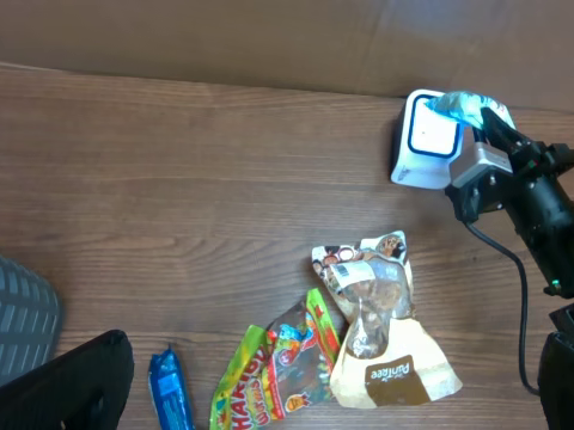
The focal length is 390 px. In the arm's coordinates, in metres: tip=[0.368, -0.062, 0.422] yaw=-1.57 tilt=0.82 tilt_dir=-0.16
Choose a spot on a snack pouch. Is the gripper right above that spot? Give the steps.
Snack pouch: at (275, 380)
Where the gripper would land: (275, 355)
Gap right in the picture ≈ 0.002 m
Gap up in the picture ≈ -0.027 m
Picture right, in the arm's axes = (cos(yaw), sin(yaw)) = (cos(-1.57), sin(-1.57)) = (0.001, -1.000)
Picture up, in the arm's axes = (-sin(yaw), cos(yaw)) = (1.000, 0.001)
Move = gap right × picture right + gap up × picture up = 0.002 × (0.001, -1.000) + (-0.027) × (1.000, 0.001) = (-0.027, -0.002) m
Target = tip + move = (0.368, -0.062) + (-0.027, -0.002) = (0.341, -0.064) m
Length of the move = √((-0.027)² + (-0.002)²) = 0.027 m
Lined up (within 0.02 m)? 0.027 ≥ 0.02, so no
